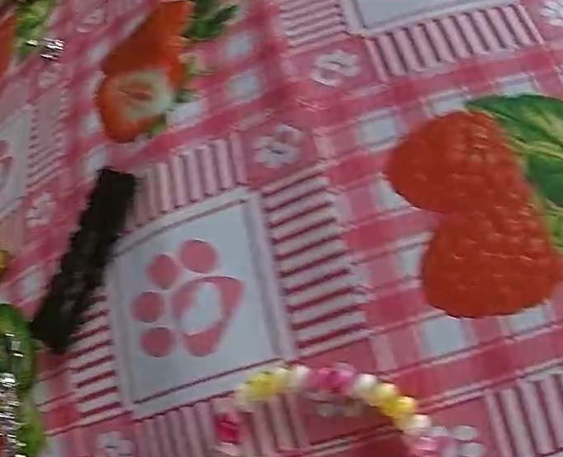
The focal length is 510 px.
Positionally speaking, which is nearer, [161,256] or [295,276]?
[295,276]

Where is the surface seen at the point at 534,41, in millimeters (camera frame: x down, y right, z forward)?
(-81, 95, 177)

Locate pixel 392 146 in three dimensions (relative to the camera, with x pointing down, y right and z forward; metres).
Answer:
(-0.031, 0.039, 0.180)

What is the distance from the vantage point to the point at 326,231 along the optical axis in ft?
0.581

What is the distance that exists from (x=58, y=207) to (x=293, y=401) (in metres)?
0.153

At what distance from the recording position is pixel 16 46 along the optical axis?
31.3 centimetres

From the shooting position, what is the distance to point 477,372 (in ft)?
0.472

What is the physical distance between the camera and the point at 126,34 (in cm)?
26.1

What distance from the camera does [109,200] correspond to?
0.213m

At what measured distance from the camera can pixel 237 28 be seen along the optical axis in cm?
23.0

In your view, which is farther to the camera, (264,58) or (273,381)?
(264,58)

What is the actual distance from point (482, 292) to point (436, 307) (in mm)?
16

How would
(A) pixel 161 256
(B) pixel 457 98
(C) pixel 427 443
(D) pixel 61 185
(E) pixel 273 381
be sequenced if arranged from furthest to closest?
(D) pixel 61 185
(A) pixel 161 256
(B) pixel 457 98
(E) pixel 273 381
(C) pixel 427 443

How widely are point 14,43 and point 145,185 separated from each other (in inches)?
8.35

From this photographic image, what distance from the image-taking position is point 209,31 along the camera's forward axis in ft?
0.773

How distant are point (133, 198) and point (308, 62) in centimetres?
9.2

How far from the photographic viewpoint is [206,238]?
7.64 inches

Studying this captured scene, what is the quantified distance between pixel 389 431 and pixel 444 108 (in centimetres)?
11.7

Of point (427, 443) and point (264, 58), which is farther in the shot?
point (264, 58)

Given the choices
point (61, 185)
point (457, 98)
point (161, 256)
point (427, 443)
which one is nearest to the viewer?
point (427, 443)

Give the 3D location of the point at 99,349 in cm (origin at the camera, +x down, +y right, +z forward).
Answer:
(4.6, -7.8, 19.9)

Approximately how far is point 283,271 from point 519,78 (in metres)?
0.115

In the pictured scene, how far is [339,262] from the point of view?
172 millimetres
